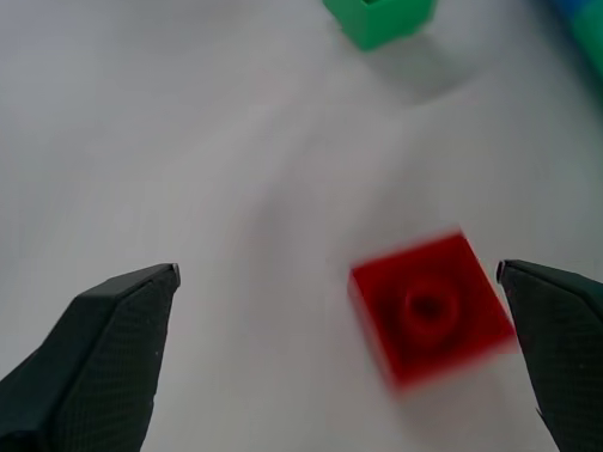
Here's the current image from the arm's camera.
Input: In this picture, how far from the camera is the red block at <430, 310> in cm? Roughly is fine.
Output: 12 cm
Input: To grasp the red block at <430, 310>, what opening width is needed in cm? Roughly is fine.
Output: 4 cm
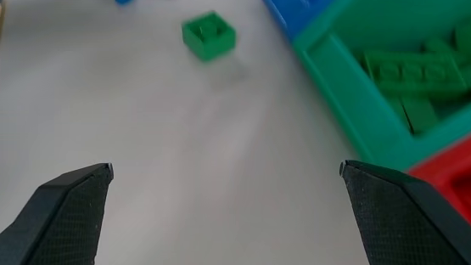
Input: In this picture, how far from the camera is the green block at <209, 35> in cm? Roughly is fine.
Output: 26 cm
Input: To grasp the green block at <209, 35>, what opening width is needed in cm? Roughly is fine.
Output: 4 cm
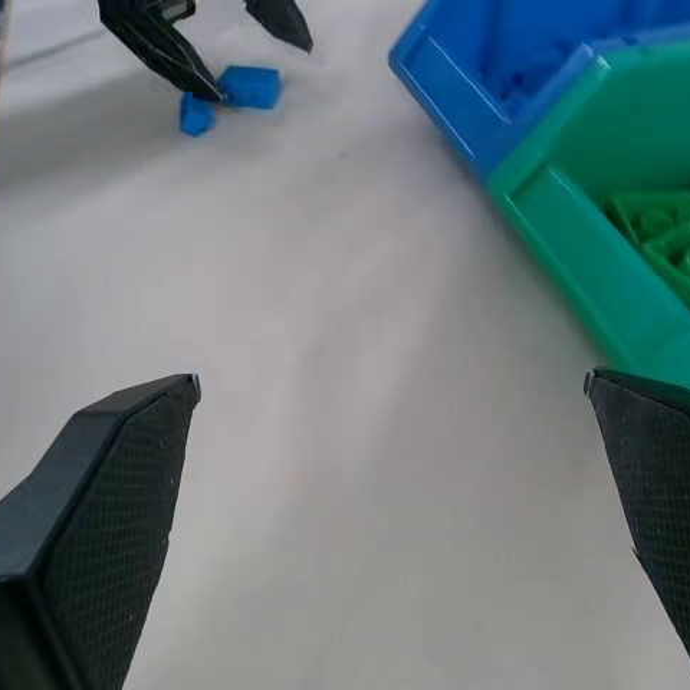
Input: In this picture, how far from the camera is the smaller blue block at <250, 86> in cm? Roughly is fine.
Output: 31 cm
Input: To grasp the smaller blue block at <250, 86>, what opening width is needed in cm? Roughly is fine.
Output: 2 cm
